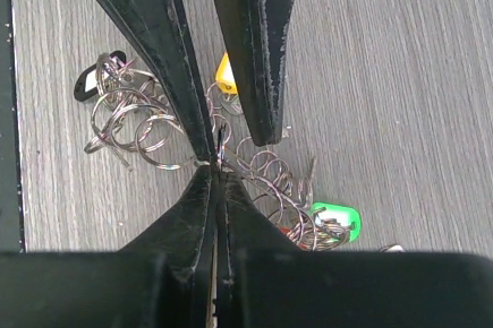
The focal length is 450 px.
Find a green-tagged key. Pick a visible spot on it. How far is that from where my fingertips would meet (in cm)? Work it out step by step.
Where the fingertips would meet: at (216, 180), depth ≈ 14.9 cm
Green-tagged key: at (328, 212), depth ≈ 28.0 cm
Forward = object depth - fingertip depth = 28.0 - 14.9 = 13.1 cm
Right of the fingertips ≈ 6.8 cm
Down from the fingertips ≈ 3.6 cm
Straight-line distance = √(forward² + right² + down²) = √(13.1² + 6.8² + 3.6²) = 15.2 cm
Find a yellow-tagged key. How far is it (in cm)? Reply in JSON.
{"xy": [224, 87], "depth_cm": 28.7}
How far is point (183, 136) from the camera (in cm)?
28.5
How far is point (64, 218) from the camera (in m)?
0.27
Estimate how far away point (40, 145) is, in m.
0.27
